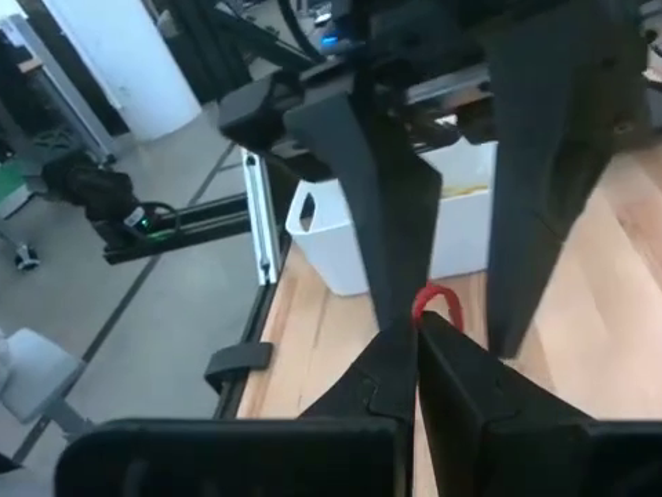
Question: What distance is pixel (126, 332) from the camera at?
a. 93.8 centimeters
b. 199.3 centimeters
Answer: b.

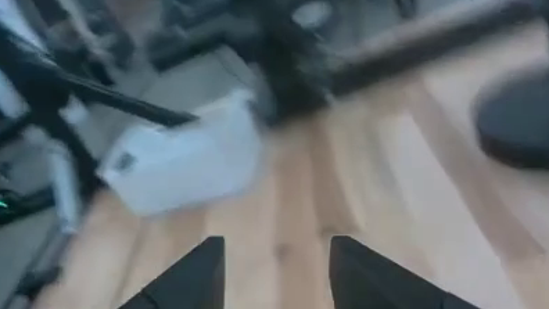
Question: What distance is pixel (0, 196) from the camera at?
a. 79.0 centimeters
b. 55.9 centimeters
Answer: a.

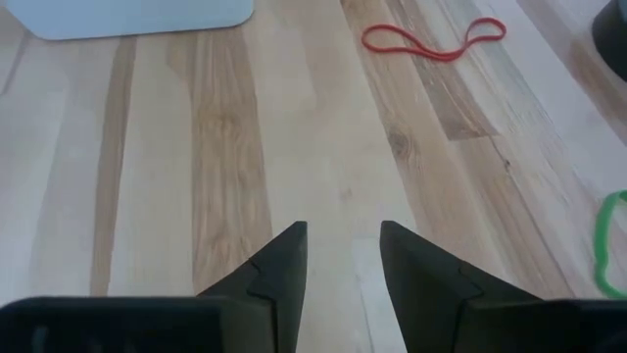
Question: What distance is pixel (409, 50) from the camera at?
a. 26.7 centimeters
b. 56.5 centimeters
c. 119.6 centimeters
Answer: a.

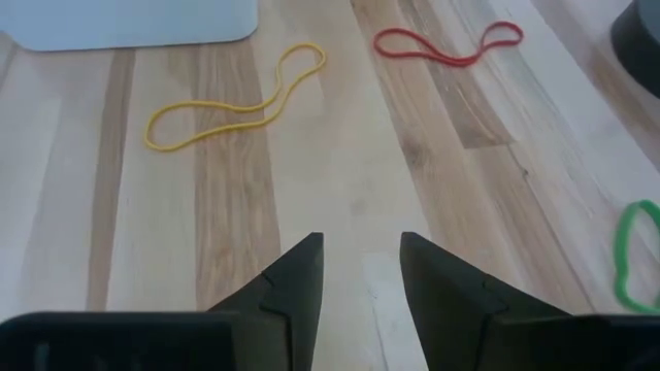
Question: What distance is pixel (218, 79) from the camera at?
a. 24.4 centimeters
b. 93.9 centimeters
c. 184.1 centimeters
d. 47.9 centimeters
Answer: a.

